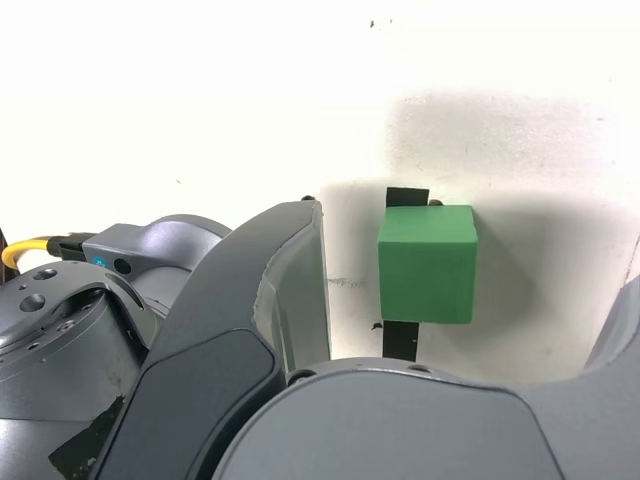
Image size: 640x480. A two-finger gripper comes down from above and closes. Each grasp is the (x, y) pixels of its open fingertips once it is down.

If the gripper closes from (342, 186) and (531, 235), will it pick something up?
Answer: Yes

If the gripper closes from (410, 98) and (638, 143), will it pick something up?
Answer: No

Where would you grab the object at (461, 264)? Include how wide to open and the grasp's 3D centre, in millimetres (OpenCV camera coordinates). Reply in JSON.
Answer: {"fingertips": [[364, 250], [495, 253]], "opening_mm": 62, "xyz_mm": [54, 5, 190]}

